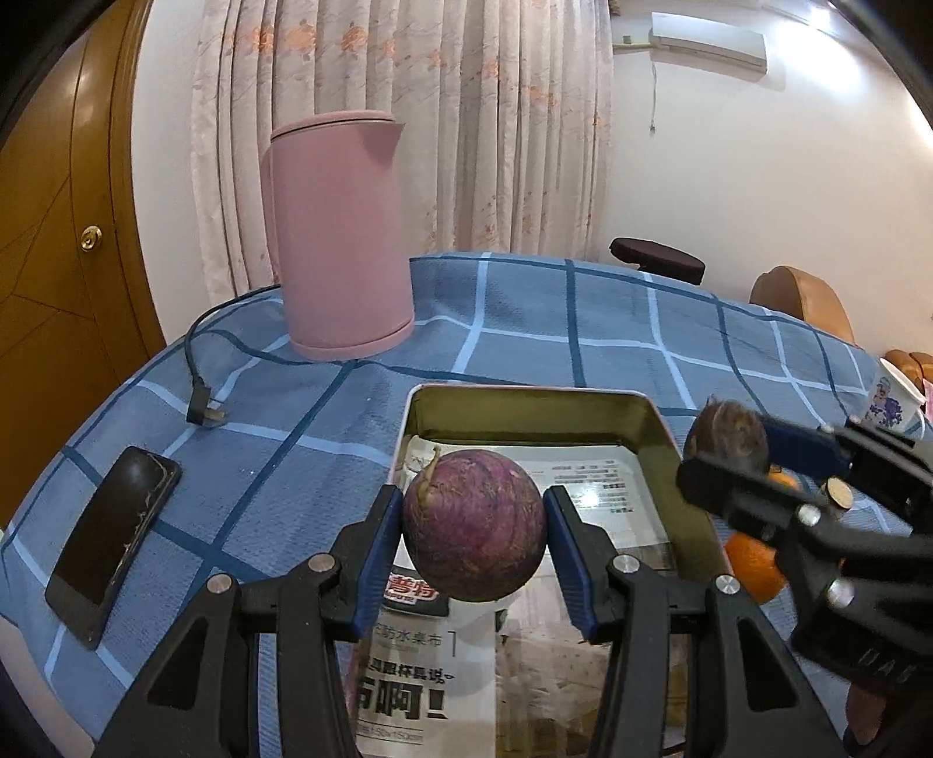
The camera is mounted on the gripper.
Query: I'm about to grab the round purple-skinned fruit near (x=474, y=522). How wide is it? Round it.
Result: Maybe 4 centimeters.
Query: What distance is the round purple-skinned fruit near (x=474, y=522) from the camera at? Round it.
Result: Roughly 9 centimeters from the viewpoint.
